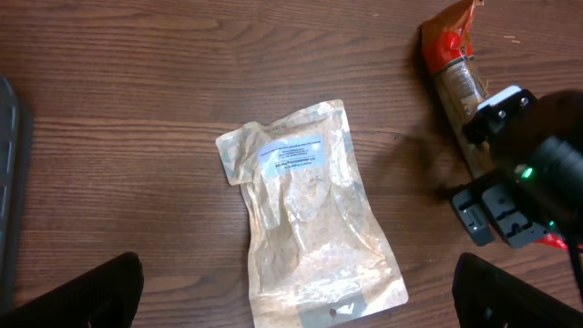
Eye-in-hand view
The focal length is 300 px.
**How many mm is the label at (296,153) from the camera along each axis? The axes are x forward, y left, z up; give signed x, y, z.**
(308, -4, 12)

